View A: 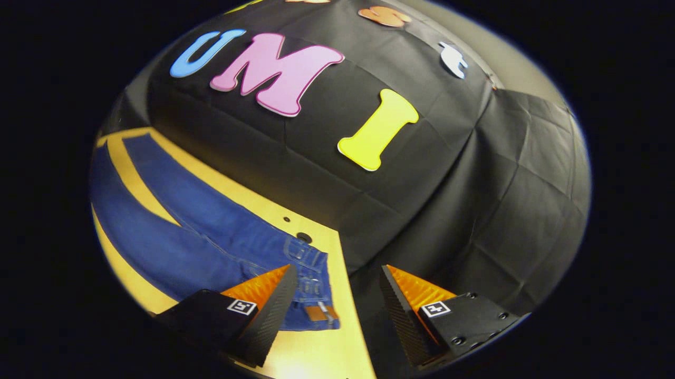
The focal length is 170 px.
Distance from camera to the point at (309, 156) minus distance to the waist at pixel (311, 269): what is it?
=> 10.4 cm.
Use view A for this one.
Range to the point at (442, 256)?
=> The depth is 64.5 cm.
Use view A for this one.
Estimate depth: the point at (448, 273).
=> About 64.9 cm.
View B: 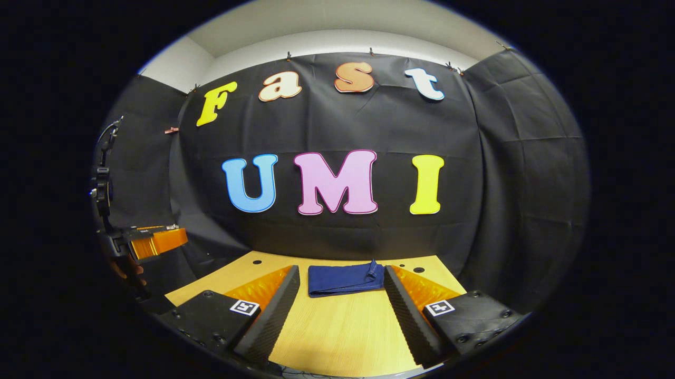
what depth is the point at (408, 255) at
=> 74.4 cm.
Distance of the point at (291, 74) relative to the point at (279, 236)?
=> I'd say 91.3 cm.
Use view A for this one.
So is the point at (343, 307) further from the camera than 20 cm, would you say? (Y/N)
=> Y
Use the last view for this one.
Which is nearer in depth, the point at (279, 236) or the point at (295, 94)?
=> That would be the point at (295, 94).
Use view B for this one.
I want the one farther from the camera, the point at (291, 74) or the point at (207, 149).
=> The point at (207, 149) is further away.
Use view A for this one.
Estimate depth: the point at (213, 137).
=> Looks like 41.5 cm.
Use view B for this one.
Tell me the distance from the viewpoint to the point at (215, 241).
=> Estimated at 76.4 cm.
